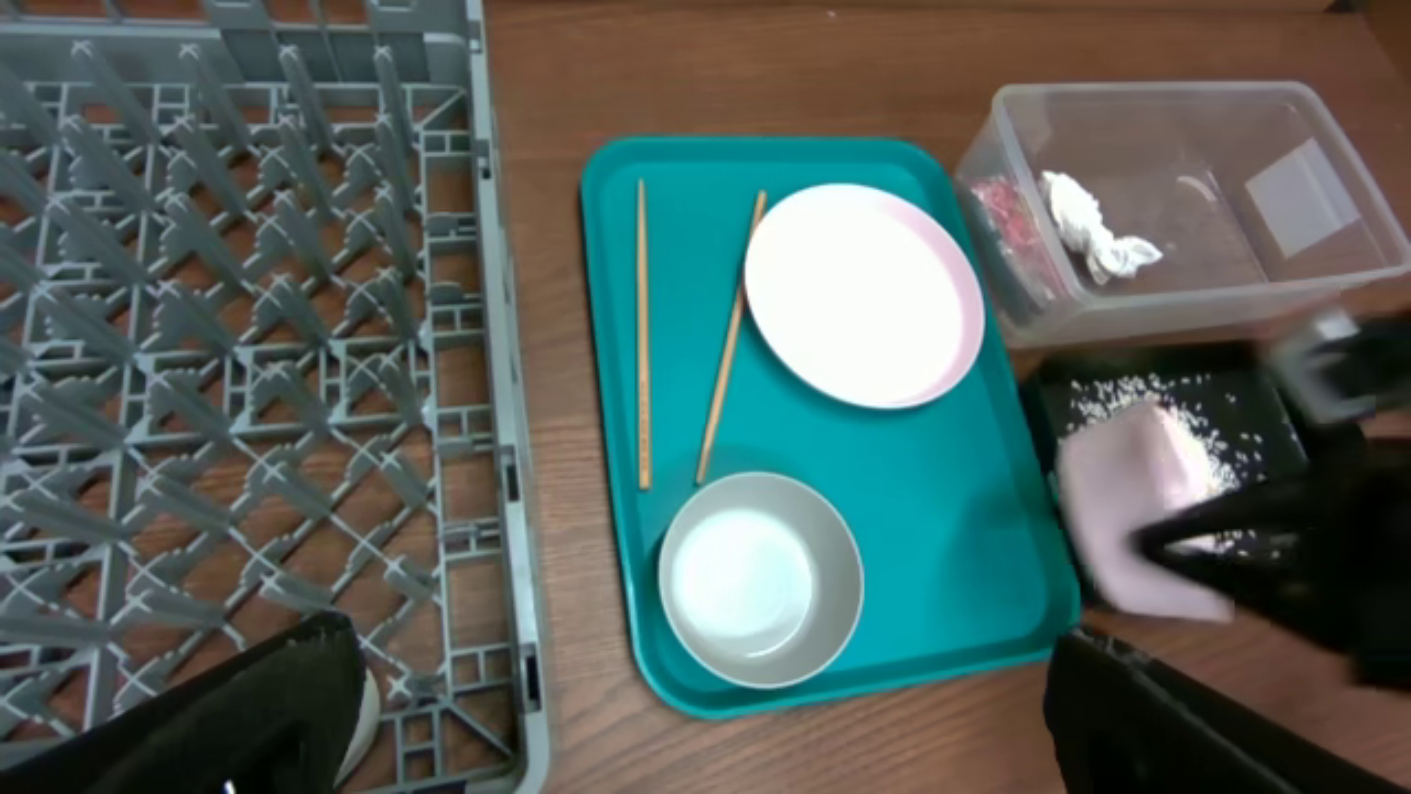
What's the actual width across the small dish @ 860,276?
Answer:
7.3 inches.
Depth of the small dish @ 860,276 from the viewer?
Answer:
21.6 inches.
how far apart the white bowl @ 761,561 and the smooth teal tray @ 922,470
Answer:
5.5 inches.
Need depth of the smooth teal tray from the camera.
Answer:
19.9 inches.
